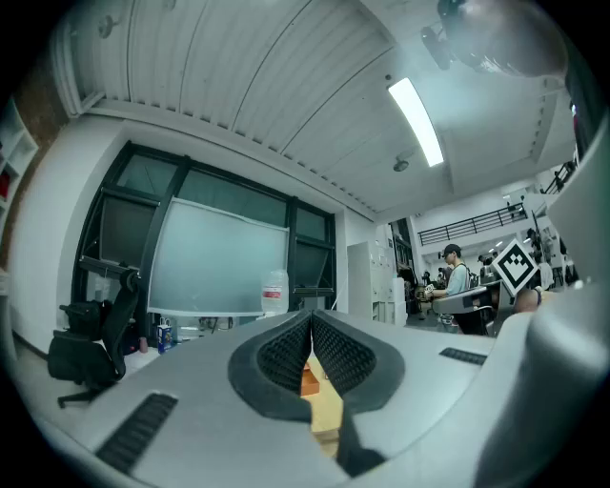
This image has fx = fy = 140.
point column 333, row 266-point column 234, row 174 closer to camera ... point column 234, row 174
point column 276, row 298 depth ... 125 centimeters
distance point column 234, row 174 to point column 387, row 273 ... 288 centimeters
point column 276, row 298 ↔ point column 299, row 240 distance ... 111 centimeters
